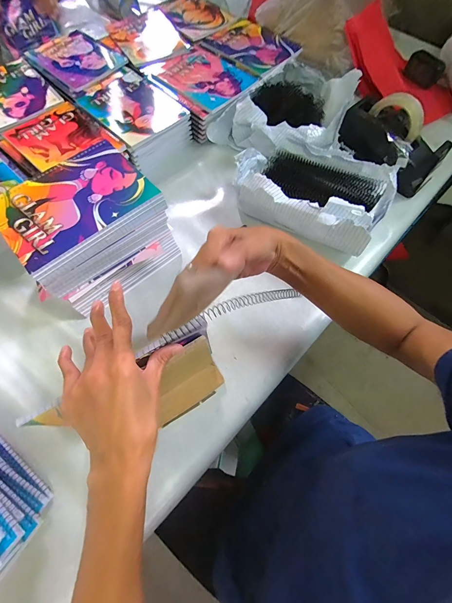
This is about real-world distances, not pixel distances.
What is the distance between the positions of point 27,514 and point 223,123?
0.73 m

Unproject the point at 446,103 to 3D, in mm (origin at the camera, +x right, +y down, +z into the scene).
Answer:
(572, -515, 727)

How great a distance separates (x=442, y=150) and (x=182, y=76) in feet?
1.83

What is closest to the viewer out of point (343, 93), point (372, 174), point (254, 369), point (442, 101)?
point (254, 369)

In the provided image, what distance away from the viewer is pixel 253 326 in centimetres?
44.5

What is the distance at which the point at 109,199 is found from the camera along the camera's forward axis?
0.39m

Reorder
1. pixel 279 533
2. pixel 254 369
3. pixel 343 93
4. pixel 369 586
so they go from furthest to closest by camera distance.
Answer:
pixel 343 93 > pixel 254 369 > pixel 279 533 > pixel 369 586

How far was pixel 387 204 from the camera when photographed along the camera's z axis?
0.48 m

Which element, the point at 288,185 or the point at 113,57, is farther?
the point at 113,57

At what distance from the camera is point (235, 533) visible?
1.360 feet

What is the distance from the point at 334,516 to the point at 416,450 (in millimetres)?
94

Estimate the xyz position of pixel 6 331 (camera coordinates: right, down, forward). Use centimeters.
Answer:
(-35.3, 4.9, 45.0)

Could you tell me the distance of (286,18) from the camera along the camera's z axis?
0.71 meters

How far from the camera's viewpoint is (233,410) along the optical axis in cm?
40.6

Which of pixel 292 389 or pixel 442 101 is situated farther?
pixel 442 101

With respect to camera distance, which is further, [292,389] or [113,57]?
[113,57]

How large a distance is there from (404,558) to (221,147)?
27.56 inches

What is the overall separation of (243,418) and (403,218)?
521 millimetres

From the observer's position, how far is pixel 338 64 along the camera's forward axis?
26.64 inches

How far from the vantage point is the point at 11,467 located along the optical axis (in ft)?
1.20

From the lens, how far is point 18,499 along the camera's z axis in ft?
1.10

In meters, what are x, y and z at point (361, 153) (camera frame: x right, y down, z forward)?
(0.286, -0.313, 0.591)

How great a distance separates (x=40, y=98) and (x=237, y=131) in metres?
0.42
